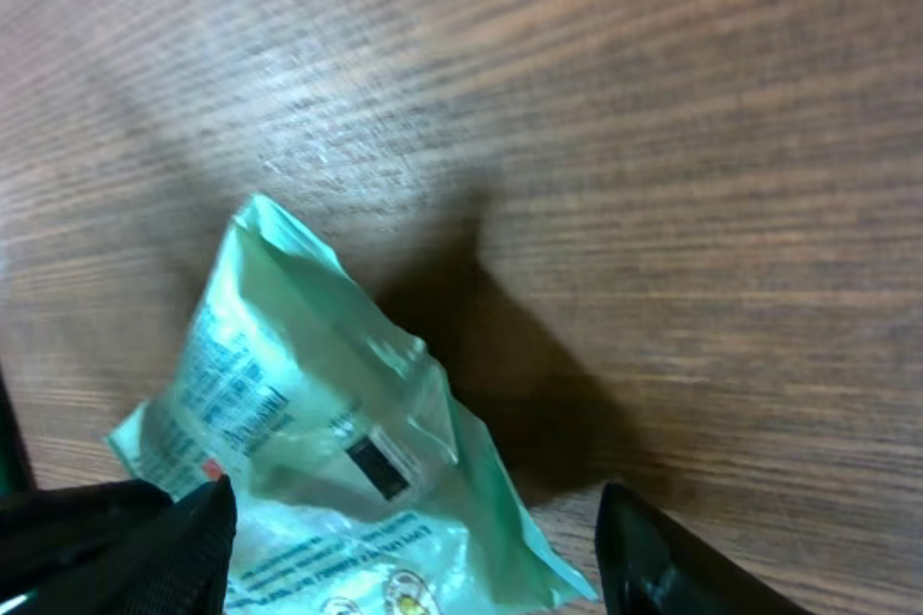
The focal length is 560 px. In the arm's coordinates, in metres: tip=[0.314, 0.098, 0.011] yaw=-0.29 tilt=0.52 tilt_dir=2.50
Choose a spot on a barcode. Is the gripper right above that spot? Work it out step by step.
Barcode: at (364, 453)
Going straight down, the gripper lands at: (413, 509)
Gap right in the image ~ -0.003 m
Gap up in the image ~ 0.015 m
Image right, in the arm's axes = (cos(yaw), sin(yaw)) = (cos(-0.29), sin(-0.29)) = (0.958, -0.286)
Image up, in the arm's axes = (-sin(yaw), cos(yaw)) = (0.286, 0.958)
Move = gap right * image right + gap up * image up = -0.003 * (0.958, -0.286) + 0.015 * (0.286, 0.958) = (0.001, 0.015) m
Target = tip + move = (0.314, 0.098) + (0.001, 0.015) = (0.315, 0.113) m
Distance to move = sqrt(0.001**2 + 0.015**2) = 0.015 m
Lined up (within 0.02 m)? 0.015 < 0.02, so yes
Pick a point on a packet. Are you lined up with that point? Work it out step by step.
Packet: at (308, 409)
Going straight down, the gripper lands at: (413, 509)
Gap right in the image ~ -0.012 m
Gap up in the image ~ 0.020 m
Image right, in the arm's axes = (cos(yaw), sin(yaw)) = (cos(-0.29), sin(-0.29)) = (0.958, -0.286)
Image up, in the arm's axes = (-sin(yaw), cos(yaw)) = (0.286, 0.958)
Move = gap right * image right + gap up * image up = -0.012 * (0.958, -0.286) + 0.020 * (0.286, 0.958) = (-0.006, 0.023) m
Target = tip + move = (0.314, 0.098) + (-0.006, 0.023) = (0.308, 0.121) m
Distance to move = sqrt((-0.006)**2 + 0.023**2) = 0.024 m
Lined up (within 0.02 m)? 0.024 >= 0.02, so no
